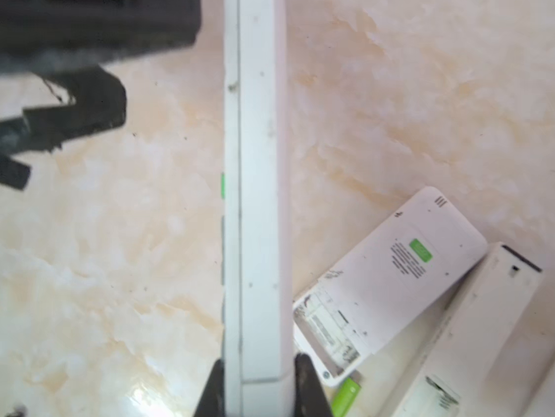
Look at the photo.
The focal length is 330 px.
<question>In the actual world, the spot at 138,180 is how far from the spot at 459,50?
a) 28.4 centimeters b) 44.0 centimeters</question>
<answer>a) 28.4 centimeters</answer>
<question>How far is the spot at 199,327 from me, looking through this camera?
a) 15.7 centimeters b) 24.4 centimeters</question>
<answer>b) 24.4 centimeters</answer>
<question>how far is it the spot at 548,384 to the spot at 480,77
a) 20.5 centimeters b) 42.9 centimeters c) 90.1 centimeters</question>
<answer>a) 20.5 centimeters</answer>
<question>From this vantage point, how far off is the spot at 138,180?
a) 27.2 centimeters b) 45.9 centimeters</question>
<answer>a) 27.2 centimeters</answer>
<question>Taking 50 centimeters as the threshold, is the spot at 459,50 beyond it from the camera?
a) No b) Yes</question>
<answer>a) No</answer>
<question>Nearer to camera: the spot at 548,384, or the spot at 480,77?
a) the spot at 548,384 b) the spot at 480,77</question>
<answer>a) the spot at 548,384</answer>
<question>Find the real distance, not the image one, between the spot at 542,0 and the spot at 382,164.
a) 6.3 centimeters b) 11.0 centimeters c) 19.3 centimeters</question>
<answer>c) 19.3 centimeters</answer>
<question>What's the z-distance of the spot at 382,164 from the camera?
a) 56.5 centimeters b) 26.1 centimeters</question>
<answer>b) 26.1 centimeters</answer>
